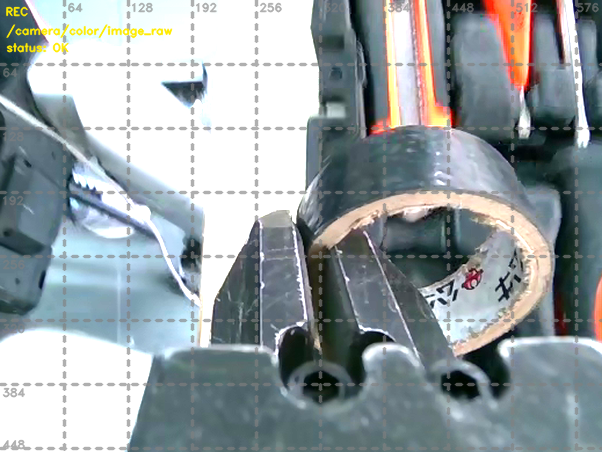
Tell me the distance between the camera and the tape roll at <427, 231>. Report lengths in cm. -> 16.0 cm
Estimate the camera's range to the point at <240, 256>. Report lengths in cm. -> 8.0 cm
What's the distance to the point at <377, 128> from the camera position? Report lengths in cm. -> 17.1 cm
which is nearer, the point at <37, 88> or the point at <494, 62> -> the point at <494, 62>
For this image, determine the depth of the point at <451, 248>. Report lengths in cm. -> 15.4 cm
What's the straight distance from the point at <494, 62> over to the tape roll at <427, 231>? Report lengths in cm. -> 7.2 cm
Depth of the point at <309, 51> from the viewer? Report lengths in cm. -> 20.6 cm
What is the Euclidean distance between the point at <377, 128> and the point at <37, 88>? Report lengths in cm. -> 29.1 cm
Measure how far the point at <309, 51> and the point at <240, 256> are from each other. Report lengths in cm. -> 15.2 cm
